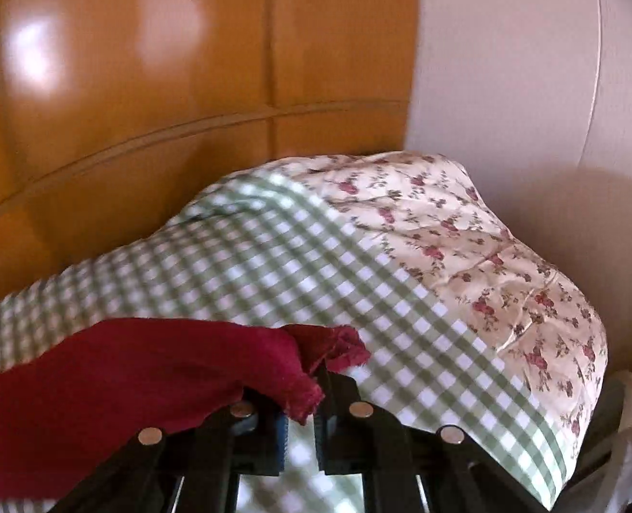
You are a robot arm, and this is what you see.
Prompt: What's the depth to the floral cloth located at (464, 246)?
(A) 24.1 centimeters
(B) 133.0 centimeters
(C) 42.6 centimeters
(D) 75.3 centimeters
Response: C

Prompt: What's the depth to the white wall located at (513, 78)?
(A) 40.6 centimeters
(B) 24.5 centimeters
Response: A

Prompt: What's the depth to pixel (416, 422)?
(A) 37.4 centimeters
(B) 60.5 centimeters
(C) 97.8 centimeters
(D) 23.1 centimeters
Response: D

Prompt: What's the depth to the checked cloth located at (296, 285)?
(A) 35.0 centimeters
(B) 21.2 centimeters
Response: A

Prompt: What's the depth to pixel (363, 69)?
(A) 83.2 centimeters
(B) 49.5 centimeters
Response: B

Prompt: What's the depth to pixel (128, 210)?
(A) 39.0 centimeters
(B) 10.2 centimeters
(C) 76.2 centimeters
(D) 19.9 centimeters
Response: A

